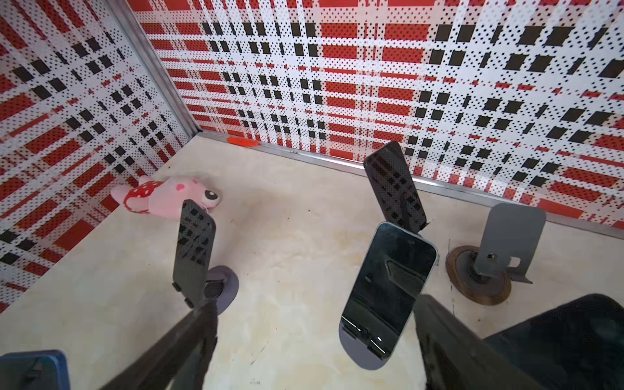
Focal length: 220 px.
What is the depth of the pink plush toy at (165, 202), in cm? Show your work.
Real size ~ 7.1 cm
Opposite edges: (165, 181), (165, 217)
Size in pixels = 217 - 181 = 36 px
Depth = focal length * real size / size in pixels = 220 * 7.1 / 36 = 43.4 cm
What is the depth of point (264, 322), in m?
0.362
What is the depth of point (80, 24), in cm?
47.2
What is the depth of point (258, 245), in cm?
45.0
